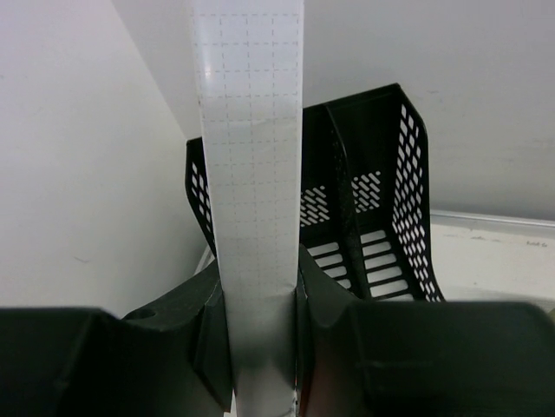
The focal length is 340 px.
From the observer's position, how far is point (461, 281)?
49.4 centimetres

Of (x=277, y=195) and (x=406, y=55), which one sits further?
(x=406, y=55)

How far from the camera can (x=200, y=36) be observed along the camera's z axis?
68 millimetres

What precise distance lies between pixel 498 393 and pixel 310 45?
0.483 meters

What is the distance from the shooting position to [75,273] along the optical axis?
0.472 metres

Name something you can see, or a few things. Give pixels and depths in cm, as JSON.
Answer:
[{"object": "thin file", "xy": [252, 130], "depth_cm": 7.7}]

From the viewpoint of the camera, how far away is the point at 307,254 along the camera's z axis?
4.99 inches

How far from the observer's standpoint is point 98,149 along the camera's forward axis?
0.486 metres

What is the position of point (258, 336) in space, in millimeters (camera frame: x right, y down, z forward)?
(-6, 37, 102)

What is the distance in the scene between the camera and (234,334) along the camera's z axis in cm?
10.1

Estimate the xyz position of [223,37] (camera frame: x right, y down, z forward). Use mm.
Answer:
(-11, -35, 68)

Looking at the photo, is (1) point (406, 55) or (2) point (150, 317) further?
(1) point (406, 55)

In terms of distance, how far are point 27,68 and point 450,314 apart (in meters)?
0.498

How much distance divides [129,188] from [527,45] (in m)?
0.569

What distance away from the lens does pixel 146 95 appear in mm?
560

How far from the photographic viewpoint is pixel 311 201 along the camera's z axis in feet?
1.614

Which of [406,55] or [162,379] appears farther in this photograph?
[406,55]

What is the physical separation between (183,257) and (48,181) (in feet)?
1.072
